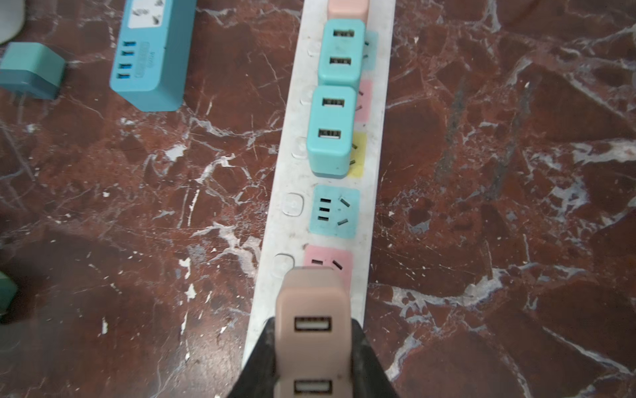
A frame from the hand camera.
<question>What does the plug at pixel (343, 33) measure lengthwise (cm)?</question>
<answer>4.1 centimeters</answer>
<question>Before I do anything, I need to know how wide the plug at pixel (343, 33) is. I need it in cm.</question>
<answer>2.5 centimeters</answer>
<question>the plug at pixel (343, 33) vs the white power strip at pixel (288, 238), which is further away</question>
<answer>The white power strip</answer>
